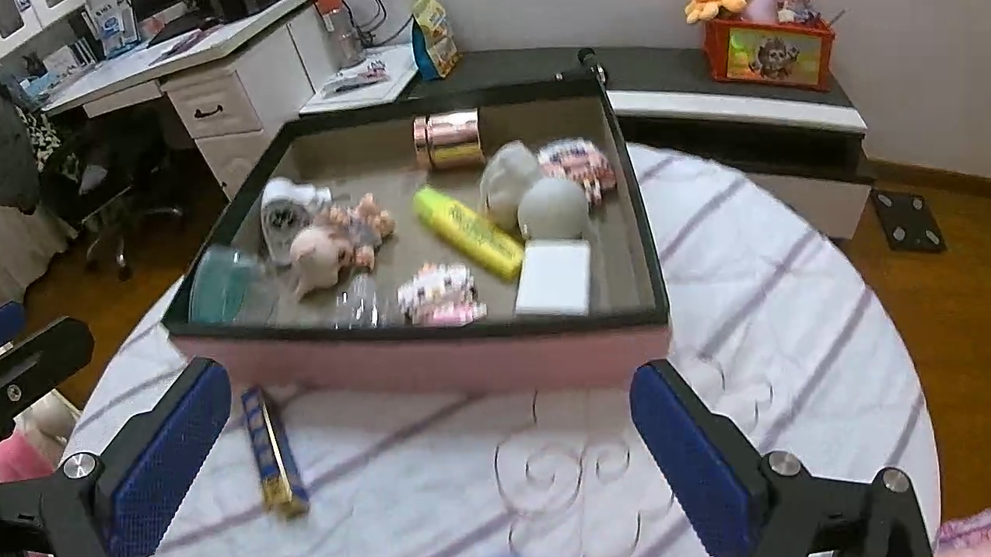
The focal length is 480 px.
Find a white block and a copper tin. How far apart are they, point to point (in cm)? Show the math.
White block: pixel (554, 276), depth: about 25.1 cm
Copper tin: pixel (446, 140), depth: about 36.2 cm
Offset in the image plane: about 10.7 cm
Depth offset = 36.2 - 25.1 = 11.1 cm
Straight-line distance = sqrt(offset in the image plane^2 + depth offset^2) = sqrt(10.7^2 + 11.1^2) = 15.4 cm
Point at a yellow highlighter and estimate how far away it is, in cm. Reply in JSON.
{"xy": [468, 234], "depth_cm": 30.8}
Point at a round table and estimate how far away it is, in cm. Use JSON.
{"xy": [787, 318], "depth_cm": 20.8}
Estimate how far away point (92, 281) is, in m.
1.75
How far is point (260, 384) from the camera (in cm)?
27.3
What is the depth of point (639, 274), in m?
0.24
